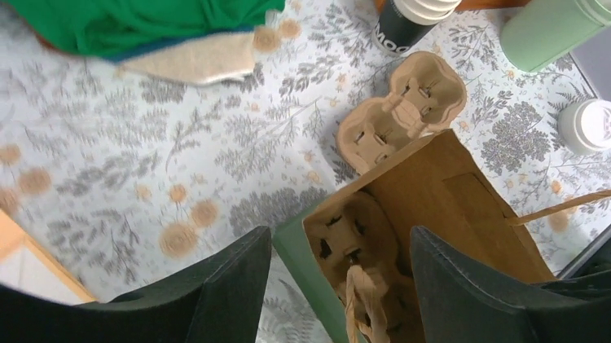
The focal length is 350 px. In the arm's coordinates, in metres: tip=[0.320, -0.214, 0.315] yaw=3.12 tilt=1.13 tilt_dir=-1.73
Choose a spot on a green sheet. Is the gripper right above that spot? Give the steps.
Green sheet: pixel (97, 19)
Going straight down, the gripper lands at: (275, 254)
Error right in the image: about -0.201 m
Error up in the image: about 0.231 m
Image right, in the arm's axes = (cos(yaw), sin(yaw)) = (cos(3.12), sin(3.12)) = (-1.000, 0.022)
Image up, in the arm's axes = (-sin(yaw), cos(yaw)) = (-0.022, -1.000)
Move = error right * image right + error up * image up = -0.201 * (-1.000, 0.022) + 0.231 * (-0.022, -1.000) = (0.196, -0.235) m
New position = tip + move = (0.320, -0.214) + (0.196, -0.235) = (0.516, -0.449) m
Length of the move = sqrt(0.196^2 + (-0.235)^2) = 0.306 m
Lined up (within 0.02 m)? 0.306 >= 0.02, so no
